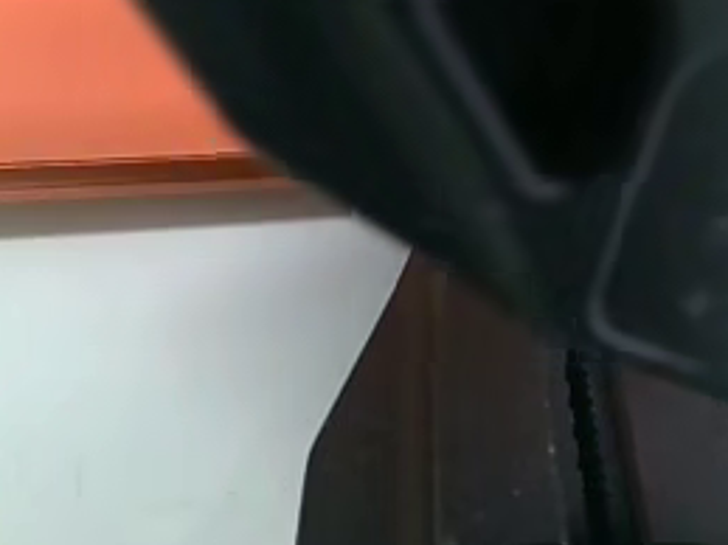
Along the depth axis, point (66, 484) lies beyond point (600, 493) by 1.7 in.
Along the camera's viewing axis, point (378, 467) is 2.6 in out.
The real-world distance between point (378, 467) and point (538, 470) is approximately 0.4 in.
